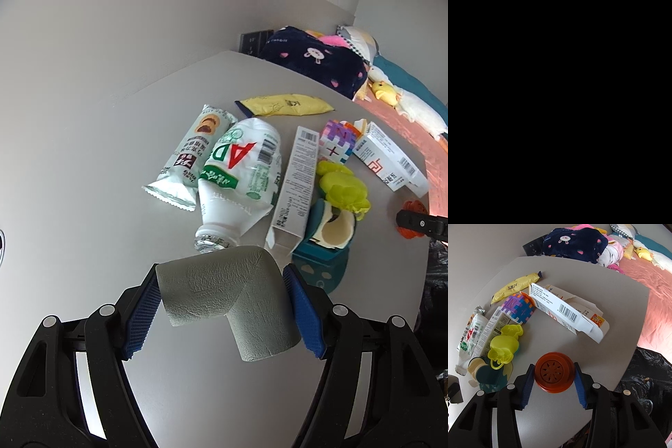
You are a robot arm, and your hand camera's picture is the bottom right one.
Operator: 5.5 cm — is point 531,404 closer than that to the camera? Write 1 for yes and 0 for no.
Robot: 0
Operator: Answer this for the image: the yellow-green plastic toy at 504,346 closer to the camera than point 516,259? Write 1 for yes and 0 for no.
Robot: 1
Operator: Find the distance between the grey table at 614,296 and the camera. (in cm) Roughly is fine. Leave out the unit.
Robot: 17
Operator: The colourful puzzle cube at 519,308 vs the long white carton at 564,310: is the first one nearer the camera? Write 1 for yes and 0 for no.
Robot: 0
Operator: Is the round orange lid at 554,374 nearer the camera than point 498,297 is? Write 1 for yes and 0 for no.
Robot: 1
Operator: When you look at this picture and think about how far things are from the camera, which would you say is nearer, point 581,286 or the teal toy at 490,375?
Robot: teal toy at 490,375
